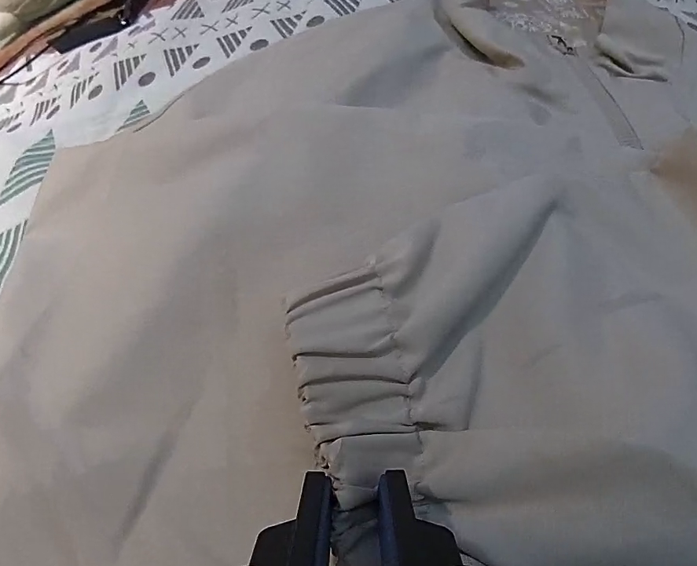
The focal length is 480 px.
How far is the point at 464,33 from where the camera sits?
0.26 m

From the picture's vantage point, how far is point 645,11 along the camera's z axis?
10.54 inches

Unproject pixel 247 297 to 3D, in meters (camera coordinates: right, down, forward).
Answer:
(-0.037, 0.005, 0.177)

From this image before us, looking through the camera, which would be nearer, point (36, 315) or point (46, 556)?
point (46, 556)

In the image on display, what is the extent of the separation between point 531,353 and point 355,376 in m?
0.06

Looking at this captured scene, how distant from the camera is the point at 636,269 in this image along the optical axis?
0.16m

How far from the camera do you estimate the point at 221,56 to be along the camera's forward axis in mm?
325

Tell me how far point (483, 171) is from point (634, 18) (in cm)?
22.4

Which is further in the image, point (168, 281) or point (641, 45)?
point (641, 45)

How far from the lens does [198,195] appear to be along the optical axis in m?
0.21

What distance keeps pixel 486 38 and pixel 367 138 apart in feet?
0.37

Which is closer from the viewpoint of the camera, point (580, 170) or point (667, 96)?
point (580, 170)

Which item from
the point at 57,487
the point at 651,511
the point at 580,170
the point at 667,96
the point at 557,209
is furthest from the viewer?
the point at 667,96

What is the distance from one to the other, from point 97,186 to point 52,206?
0.107 ft

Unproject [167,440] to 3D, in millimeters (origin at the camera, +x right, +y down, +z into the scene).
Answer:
(-62, 52, 148)

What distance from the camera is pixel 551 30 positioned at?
28.3 centimetres

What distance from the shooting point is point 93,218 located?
0.744 ft

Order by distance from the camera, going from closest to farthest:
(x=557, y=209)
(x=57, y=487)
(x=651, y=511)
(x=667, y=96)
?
(x=651, y=511) → (x=57, y=487) → (x=557, y=209) → (x=667, y=96)

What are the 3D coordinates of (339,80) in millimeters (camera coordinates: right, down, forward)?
(-5, -111, 246)

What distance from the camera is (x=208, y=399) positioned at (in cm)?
15.5

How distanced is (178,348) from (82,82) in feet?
1.09

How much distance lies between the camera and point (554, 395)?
0.13 meters

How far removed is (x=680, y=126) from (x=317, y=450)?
252 mm
